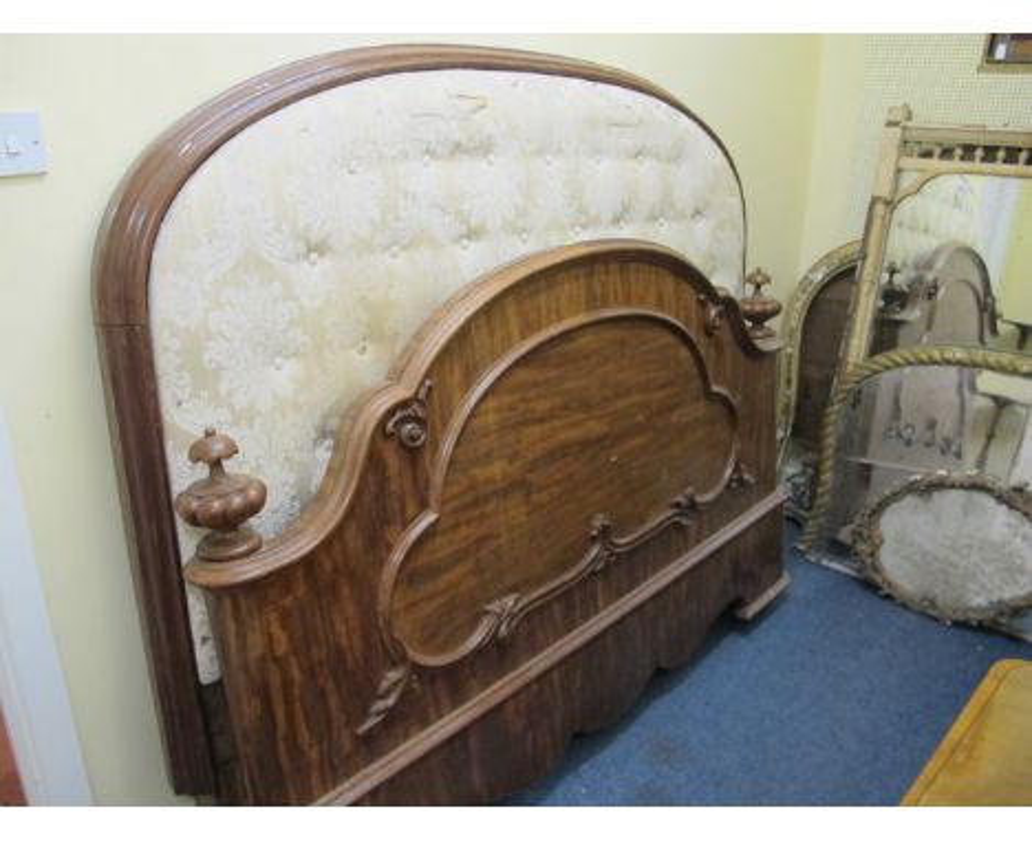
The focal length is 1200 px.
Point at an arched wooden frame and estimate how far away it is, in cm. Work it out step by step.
Location: (140, 358)
Opposite edges: (173, 781), (331, 54)
Size in the image = √((331 − 173)² + (781 − 54)²) = 744 px
Physical size ≈ 104.5 cm
Depth = focal length × physical size ÷ size in the image = 1200 × 104.5 ÷ 744 = 168.5 cm
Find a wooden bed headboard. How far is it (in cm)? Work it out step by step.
Location: (426, 411)
Opposite edges: (301, 801), (539, 60)
Size in the image = √((539 − 301)² + (801 − 60)²) = 778 px
Physical size ≈ 121.8 cm
Depth = focal length × physical size ÷ size in the image = 1200 × 121.8 ÷ 778 = 187.9 cm
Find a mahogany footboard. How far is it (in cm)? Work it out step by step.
Location: (506, 536)
Opposite edges: (245, 792), (739, 311)
Size in the image = √((739 − 245)² + (792 − 311)²) = 689 px
Physical size ≈ 115.7 cm
Depth = focal length × physical size ÷ size in the image = 1200 × 115.7 ÷ 689 = 201.5 cm
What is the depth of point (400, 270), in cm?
188.6
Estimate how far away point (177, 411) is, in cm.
168.7
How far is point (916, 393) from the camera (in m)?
2.791
